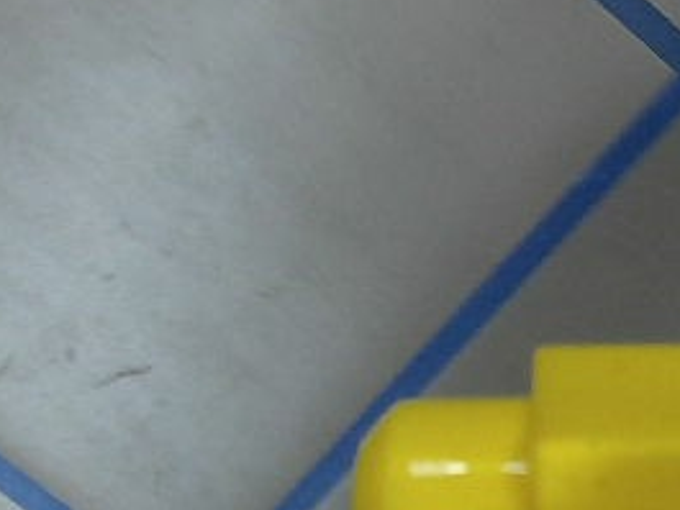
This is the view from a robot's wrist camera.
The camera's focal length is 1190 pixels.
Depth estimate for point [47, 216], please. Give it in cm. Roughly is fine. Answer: 38 centimeters, roughly.
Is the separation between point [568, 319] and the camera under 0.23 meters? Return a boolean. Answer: false
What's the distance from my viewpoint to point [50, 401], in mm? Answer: It's about 394 millimeters away.
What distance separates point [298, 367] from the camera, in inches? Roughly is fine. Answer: I'd say 15 inches.
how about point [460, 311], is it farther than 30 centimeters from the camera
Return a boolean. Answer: true
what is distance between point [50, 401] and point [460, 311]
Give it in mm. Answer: Around 132 millimeters, point to point.
